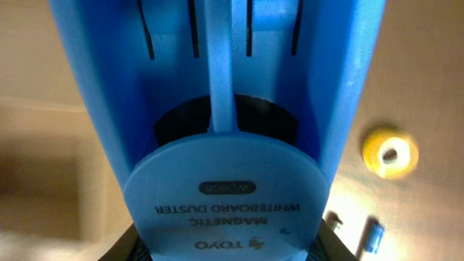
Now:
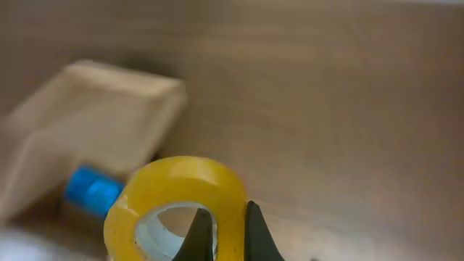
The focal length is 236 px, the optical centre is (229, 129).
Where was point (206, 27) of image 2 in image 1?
out of view
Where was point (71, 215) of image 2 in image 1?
[27, 195]
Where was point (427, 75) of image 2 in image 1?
out of view
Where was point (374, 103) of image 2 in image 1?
[415, 9]
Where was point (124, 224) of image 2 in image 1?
moved
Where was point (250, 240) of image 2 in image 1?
on the gripper
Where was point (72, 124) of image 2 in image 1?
out of view
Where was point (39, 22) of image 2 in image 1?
out of view
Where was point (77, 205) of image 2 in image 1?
[31, 182]
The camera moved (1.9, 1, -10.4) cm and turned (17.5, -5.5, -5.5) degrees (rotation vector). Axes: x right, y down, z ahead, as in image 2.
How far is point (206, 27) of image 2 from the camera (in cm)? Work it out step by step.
Same point in image 1: out of view, so can't triangulate
Estimated depth ≈ 45.9 cm
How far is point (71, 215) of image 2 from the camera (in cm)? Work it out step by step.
Same point in image 1: (27, 195)
Lens distortion: small
Without the rotation = (27, 195) rotated by (-17.5, 5.5, 5.5) degrees = (33, 252)
Shift in x = 33 - 71 = -38 px
Pixels from centre = 33 - 229 = -196 px
Depth = (focal length × move right - pixels from centre × move ahead) / shift = (236 × 1.9 - (-196) × (-10.4)) / (-38) = (448.4 - 2038.4) / (-38) = -1590 / (-38) = 41.8 cm
